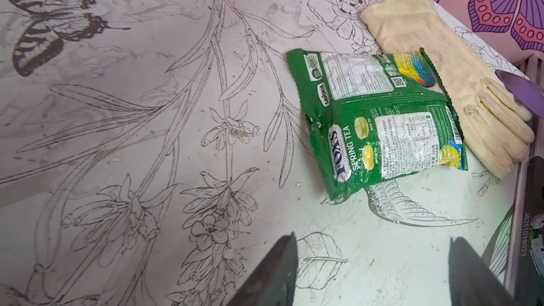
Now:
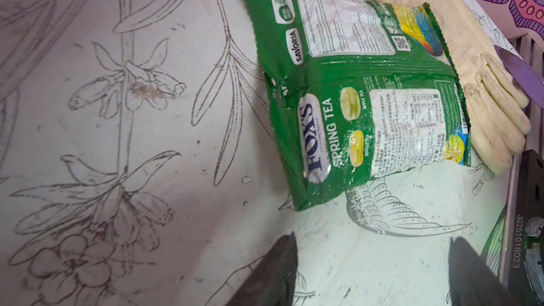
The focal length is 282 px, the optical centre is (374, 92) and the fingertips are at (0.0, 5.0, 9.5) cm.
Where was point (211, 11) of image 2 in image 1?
[270, 79]
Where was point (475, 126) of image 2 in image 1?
[474, 139]
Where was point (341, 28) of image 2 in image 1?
[353, 78]
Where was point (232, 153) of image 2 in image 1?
[288, 167]
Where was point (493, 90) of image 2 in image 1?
[492, 108]
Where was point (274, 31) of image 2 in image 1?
[310, 86]
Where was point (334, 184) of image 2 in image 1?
[355, 182]
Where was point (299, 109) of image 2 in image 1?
[329, 135]
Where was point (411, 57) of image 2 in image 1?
[407, 91]
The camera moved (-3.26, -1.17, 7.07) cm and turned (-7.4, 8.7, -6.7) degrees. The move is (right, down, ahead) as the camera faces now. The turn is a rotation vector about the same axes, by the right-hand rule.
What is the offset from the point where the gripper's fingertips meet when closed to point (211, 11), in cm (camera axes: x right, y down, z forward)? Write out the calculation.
Match in image 1: (270, 79)
Lens distortion: small, but non-square pixels can throw off triangulation
Estimated depth: about 16.3 cm
Right of the camera: about -9.4 cm
Down from the camera: about -4.4 cm
Offset = (right, down, depth) - fingertips = (-9.4, -4.4, 16.3) - (0.0, 5.0, 9.5) = (-9.4, -9.4, 6.8) cm
Is that point where the fingertips would close? no
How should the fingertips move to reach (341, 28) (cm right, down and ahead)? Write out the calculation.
Match in image 1: (353, 78)
Lens distortion: small
With the camera's turn undone = (353, 78) rotated by (7.4, -8.7, 6.7) degrees = (313, 35)
Parallax in x = 313 - 341 = -28 px
Pixels from centre = 313 - 374 = -61 px
Depth = (focal length * move right - pixels from centre * move ahead) / parallax = (282 * (-3.26) - (-61) * 7.07) / (-28) = (-919.32 - (-431.27)) / (-28) = -488.05 / (-28) = 17.4 cm
Right of the camera: about -2.1 cm
Down from the camera: about -3.7 cm
Offset = (right, down, depth) - fingertips = (-2.1, -3.7, 17.4) - (0.0, 5.0, 9.5) = (-2.1, -8.7, 7.9) cm
Is that point where the fingertips would close? no
